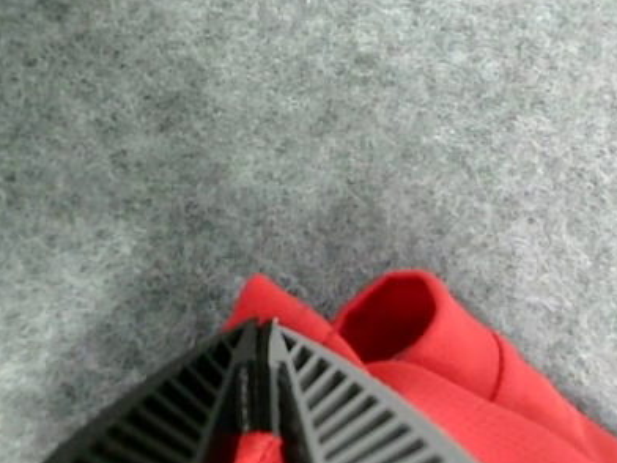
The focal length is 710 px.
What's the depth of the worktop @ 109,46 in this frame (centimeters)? Roughly 15.0 centimeters
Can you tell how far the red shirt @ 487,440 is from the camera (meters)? Roughly 0.140 meters
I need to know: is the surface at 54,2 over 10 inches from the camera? No
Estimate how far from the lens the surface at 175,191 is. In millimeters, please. Roughly 153 millimeters
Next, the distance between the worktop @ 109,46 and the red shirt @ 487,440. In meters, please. Roughly 0.111 meters
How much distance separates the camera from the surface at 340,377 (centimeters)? Roughly 11.1 centimeters
